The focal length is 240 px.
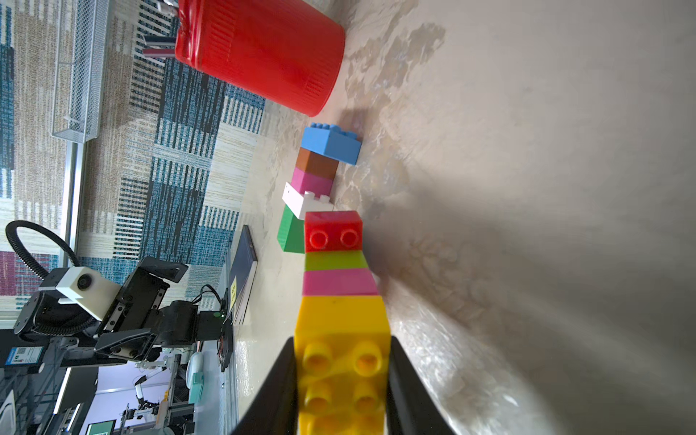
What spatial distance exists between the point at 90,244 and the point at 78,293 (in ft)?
1.794

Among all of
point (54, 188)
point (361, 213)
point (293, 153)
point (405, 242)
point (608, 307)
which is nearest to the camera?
point (608, 307)

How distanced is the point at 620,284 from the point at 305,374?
0.327ft

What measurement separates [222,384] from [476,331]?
636 mm

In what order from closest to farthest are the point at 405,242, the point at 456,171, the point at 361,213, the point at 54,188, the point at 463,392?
the point at 463,392, the point at 456,171, the point at 405,242, the point at 361,213, the point at 54,188

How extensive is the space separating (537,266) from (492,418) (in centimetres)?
5.9

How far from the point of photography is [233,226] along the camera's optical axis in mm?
861

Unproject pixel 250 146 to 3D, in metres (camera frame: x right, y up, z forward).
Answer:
(-0.297, 0.205, 0.782)

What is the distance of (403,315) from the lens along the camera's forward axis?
0.143 meters

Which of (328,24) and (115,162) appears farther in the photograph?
(115,162)

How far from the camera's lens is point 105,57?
1.856ft

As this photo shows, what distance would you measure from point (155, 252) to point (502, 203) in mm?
975

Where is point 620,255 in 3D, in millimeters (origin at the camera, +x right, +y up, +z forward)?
(85, -12, 75)

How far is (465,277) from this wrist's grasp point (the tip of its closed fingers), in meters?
0.064

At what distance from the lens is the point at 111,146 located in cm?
64.8

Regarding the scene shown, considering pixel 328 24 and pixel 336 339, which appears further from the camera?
pixel 328 24

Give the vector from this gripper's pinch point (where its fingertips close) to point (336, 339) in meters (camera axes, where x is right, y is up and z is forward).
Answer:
(-0.003, 0.014, -0.019)

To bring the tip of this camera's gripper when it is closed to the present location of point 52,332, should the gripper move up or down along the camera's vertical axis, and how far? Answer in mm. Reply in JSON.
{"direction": "down", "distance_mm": 115}

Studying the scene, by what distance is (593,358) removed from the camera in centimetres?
7.6

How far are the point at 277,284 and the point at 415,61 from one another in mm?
294

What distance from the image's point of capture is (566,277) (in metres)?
0.084

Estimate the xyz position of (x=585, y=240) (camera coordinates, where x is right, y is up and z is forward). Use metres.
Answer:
(0.081, -0.008, 0.082)

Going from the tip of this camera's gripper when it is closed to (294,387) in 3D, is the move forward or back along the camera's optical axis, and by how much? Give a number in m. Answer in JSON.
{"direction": "back", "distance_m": 0.017}

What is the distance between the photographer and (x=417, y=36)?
17.4cm

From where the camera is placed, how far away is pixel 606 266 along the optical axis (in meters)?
0.077

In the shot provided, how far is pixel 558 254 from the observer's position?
8.8 cm

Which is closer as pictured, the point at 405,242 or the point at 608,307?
the point at 608,307
